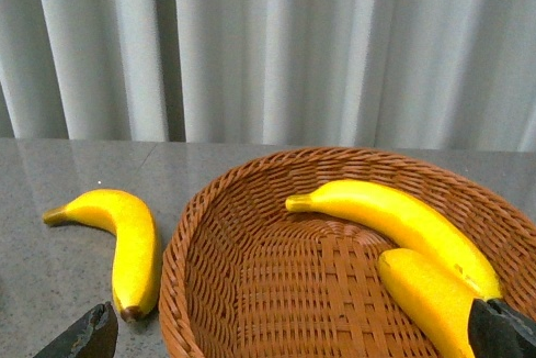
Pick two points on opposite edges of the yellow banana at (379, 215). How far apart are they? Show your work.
Real size: about 15.8 cm
Endpoints: (318, 188), (491, 266)
Size in the image = sqrt((491 - 318)^2 + (266 - 188)^2) = 190 px
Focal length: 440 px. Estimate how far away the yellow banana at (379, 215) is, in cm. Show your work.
Depth = focal length * real size / size in the image = 440 * 15.8 / 190 = 36.6 cm
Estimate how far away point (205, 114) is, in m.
0.63
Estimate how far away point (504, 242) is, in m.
0.32
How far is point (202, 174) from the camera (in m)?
0.54
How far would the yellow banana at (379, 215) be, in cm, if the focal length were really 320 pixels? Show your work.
Depth = focal length * real size / size in the image = 320 * 15.8 / 190 = 26.6 cm
